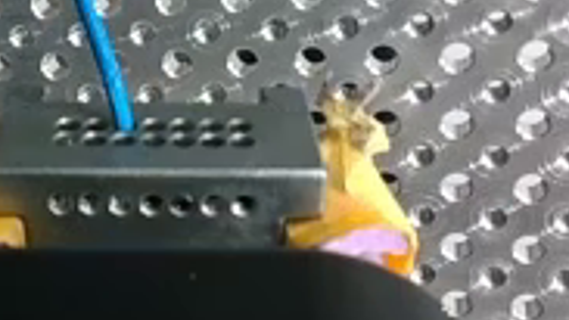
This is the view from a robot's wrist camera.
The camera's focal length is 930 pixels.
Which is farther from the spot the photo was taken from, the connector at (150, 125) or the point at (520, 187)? The point at (520, 187).
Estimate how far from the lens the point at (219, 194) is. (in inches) It's about 4.6 in away.
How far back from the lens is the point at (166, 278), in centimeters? Looks like 8.5 cm.
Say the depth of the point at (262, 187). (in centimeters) Looks like 11.8 cm.
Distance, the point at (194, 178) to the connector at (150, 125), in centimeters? Looks like 1.3 cm.
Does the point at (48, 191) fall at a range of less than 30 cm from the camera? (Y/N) Y.
